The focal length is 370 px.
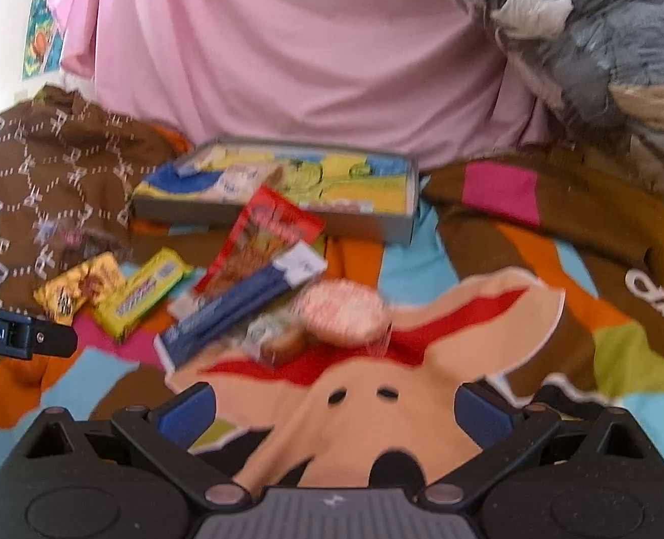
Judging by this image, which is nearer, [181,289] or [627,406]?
[627,406]

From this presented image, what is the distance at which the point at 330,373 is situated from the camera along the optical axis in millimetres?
259

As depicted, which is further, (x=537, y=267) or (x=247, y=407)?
(x=537, y=267)

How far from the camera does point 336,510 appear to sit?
5.0 cm

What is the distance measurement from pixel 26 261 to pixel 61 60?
1.728 feet

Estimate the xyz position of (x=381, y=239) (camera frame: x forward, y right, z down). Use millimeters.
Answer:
(392, 52, -32)

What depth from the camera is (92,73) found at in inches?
24.51

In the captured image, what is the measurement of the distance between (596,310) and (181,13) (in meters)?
0.749

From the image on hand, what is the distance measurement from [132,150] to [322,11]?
0.392 m

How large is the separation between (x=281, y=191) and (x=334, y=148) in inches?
5.96

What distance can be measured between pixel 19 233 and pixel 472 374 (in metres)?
0.512

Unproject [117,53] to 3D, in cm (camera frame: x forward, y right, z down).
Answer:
(54.0, -40.8, -42.1)

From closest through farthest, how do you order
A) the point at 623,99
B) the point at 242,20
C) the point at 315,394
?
the point at 315,394 → the point at 623,99 → the point at 242,20

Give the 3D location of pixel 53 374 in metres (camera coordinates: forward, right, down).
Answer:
(0.246, -0.240, 0.085)

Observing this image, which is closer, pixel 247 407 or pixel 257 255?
pixel 247 407

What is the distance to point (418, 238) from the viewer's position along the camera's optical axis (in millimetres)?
410

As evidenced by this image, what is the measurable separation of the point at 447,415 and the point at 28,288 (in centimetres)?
41.5

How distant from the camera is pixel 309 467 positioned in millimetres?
182

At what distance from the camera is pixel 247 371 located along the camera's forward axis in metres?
0.283

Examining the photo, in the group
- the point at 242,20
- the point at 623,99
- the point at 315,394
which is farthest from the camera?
the point at 242,20

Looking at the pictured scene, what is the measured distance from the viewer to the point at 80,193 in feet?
1.320

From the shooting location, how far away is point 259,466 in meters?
0.197

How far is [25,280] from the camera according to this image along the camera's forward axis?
12.18 inches
